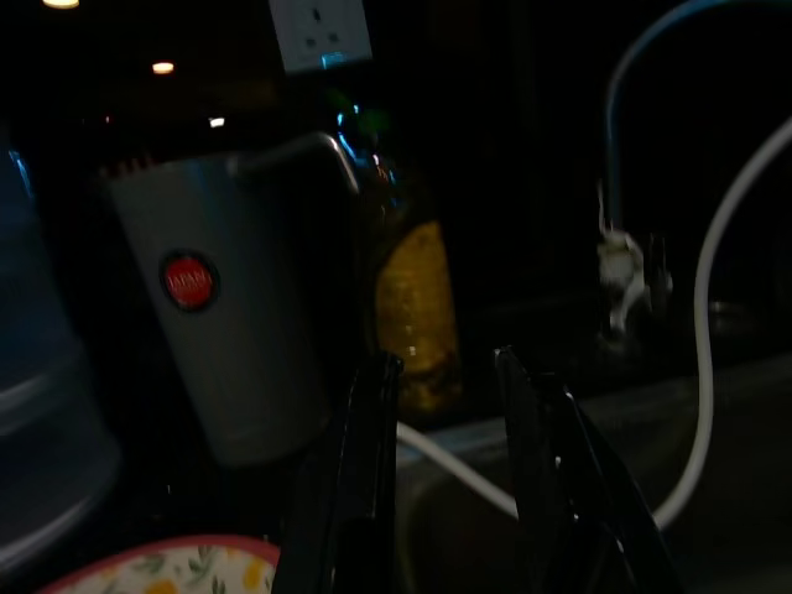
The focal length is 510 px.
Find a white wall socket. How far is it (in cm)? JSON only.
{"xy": [323, 34], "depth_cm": 43.7}
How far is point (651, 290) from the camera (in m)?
0.43
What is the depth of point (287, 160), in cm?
33.1
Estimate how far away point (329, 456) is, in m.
0.07
